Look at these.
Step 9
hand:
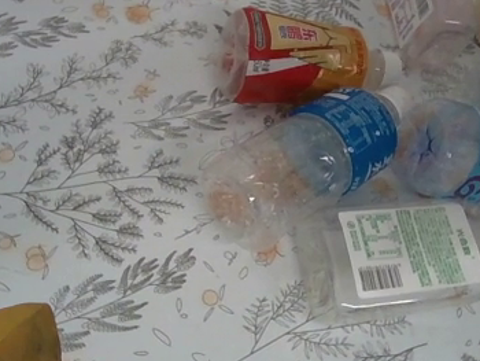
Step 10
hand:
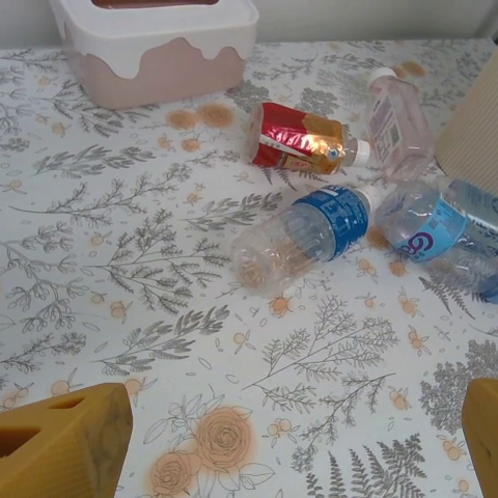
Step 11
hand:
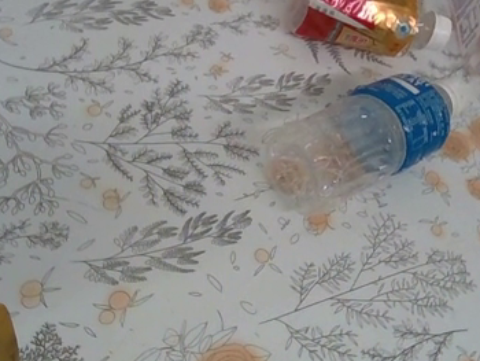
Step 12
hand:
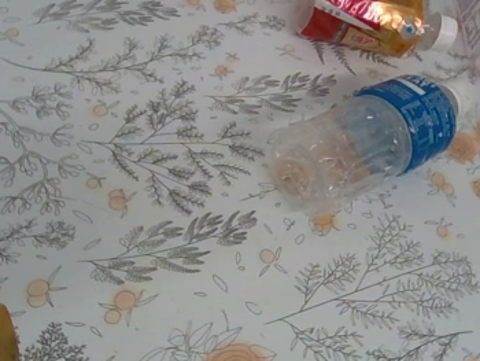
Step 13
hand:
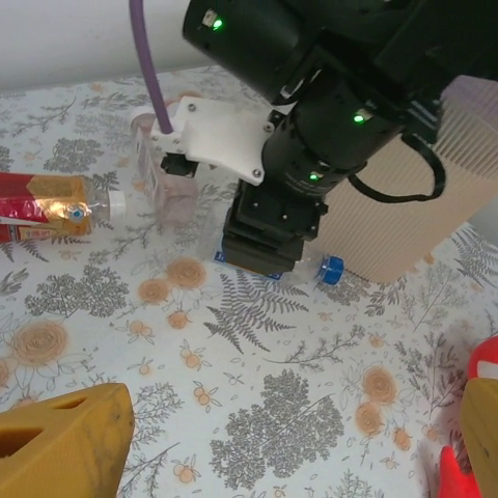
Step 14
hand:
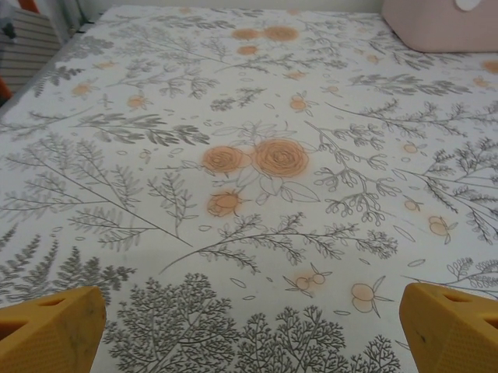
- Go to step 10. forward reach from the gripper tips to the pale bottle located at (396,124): 16.1in.
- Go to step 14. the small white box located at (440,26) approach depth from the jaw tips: 10.4in.
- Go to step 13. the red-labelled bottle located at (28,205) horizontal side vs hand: Left.
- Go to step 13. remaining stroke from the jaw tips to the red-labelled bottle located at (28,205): 10.5in.
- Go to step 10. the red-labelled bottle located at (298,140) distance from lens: 16.1in.
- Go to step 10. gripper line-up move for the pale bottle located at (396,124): 4.6in right, 0.1in up.
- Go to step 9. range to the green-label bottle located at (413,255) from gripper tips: 10.1in.
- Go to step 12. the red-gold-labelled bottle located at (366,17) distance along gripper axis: 13.6in.
